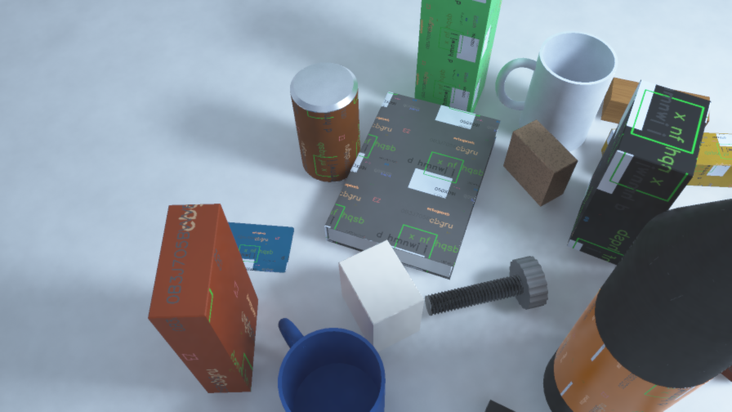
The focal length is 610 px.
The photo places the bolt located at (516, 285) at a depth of 56 cm.
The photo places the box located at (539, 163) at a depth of 61 cm.
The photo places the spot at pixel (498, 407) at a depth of 52 cm.
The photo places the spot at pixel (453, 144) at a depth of 66 cm.
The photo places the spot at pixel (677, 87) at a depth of 74 cm.
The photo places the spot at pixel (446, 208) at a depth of 61 cm.
